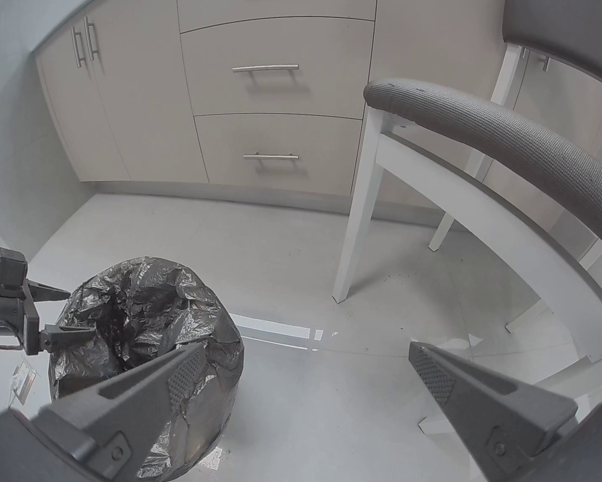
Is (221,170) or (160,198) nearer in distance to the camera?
(221,170)

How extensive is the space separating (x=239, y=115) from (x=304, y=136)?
0.179 meters

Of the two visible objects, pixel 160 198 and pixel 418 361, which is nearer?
pixel 418 361

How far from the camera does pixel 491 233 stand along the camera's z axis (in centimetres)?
14.4

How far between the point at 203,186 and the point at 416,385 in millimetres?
875

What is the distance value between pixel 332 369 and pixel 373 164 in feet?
1.254

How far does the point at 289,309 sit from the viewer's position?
49.1 centimetres

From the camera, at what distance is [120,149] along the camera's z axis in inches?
23.97

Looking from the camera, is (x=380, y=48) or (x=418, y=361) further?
(x=380, y=48)

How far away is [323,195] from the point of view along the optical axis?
701mm

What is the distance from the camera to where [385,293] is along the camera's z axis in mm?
522

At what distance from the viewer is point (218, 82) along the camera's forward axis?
0.440 metres

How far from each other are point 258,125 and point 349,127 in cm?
23.2

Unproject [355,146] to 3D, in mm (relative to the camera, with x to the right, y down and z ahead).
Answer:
(140, -240, 513)

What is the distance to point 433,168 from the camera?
0.593 ft

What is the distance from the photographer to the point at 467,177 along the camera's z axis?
0.160m

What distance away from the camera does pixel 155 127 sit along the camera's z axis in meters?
0.540

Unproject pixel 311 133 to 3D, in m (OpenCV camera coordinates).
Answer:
(0.026, -0.270, 0.511)

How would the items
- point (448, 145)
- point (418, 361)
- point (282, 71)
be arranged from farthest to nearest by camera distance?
1. point (448, 145)
2. point (282, 71)
3. point (418, 361)

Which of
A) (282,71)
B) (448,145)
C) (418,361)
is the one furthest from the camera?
(448,145)

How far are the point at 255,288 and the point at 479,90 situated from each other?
725 mm

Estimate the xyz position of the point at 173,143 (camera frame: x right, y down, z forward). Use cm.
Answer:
(-39.8, -30.3, 57.6)

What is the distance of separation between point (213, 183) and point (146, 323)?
0.529m
